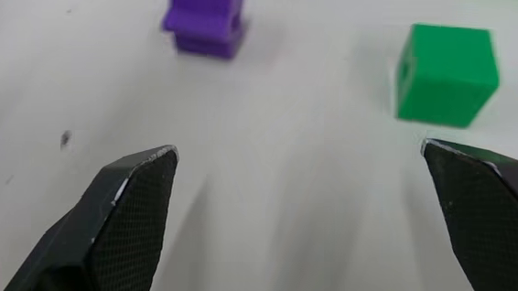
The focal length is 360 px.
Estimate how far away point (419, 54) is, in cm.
13.1
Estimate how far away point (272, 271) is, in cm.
11.5
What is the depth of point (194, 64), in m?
0.17
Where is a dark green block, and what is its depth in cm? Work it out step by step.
Location: (447, 74)
Opposite edges: (397, 71), (499, 81)
Size in the image = √((499 − 397)² + (81 − 71)²) = 102 px
Real size ≈ 3.8 cm
Distance = focal length × real size ÷ size in the image = 360 × 3.8 ÷ 102 = 13.4 cm
